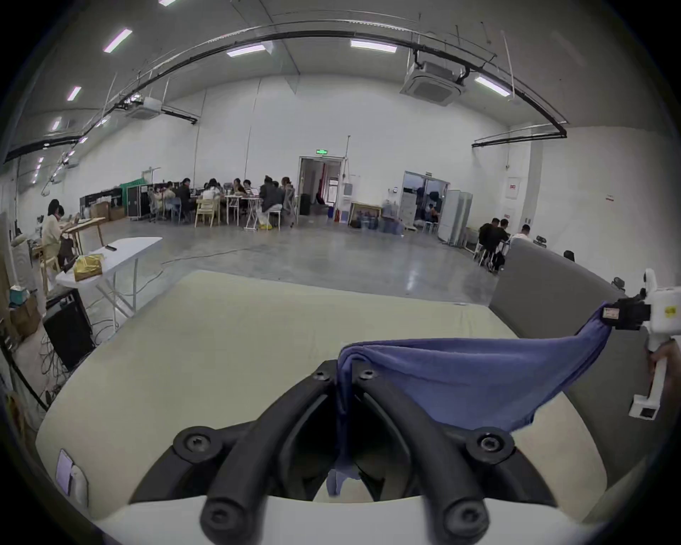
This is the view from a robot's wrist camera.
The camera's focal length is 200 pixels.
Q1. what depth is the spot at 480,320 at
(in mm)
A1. 973 millimetres

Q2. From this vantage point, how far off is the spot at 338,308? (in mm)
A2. 953 millimetres

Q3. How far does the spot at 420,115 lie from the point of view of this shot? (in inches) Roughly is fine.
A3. 202 inches

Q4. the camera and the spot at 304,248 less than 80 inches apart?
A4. no

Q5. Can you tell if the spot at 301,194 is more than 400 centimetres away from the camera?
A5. yes

